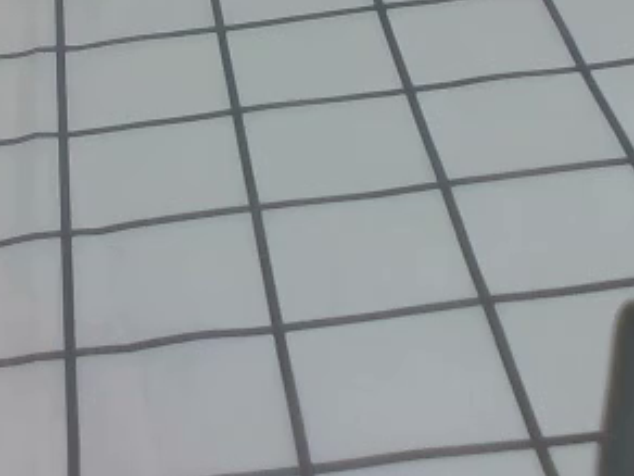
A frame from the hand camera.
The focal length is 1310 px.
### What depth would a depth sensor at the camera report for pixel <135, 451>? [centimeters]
approximately 28.2 centimeters

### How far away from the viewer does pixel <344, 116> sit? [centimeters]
approximately 35.8 centimeters

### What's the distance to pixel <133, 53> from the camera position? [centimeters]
approximately 38.2 centimeters

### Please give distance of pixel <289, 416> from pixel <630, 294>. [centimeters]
approximately 8.5 centimeters

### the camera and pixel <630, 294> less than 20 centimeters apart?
nope

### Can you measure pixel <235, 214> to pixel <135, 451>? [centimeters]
approximately 7.4 centimeters

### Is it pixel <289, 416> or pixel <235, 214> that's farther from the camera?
pixel <235, 214>

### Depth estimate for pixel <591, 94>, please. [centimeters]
approximately 36.2 centimeters

